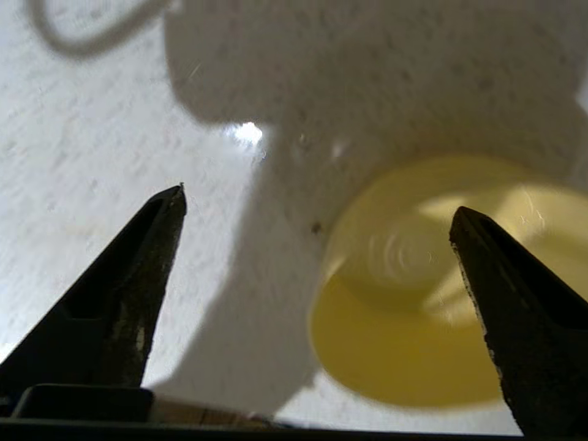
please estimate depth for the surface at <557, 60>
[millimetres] 169 mm
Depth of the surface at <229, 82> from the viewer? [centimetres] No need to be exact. 17 cm
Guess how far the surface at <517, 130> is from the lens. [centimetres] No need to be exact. 18 cm
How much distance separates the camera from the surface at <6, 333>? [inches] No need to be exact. 9 in
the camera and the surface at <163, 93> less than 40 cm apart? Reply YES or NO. YES
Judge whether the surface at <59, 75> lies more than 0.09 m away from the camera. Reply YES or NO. YES
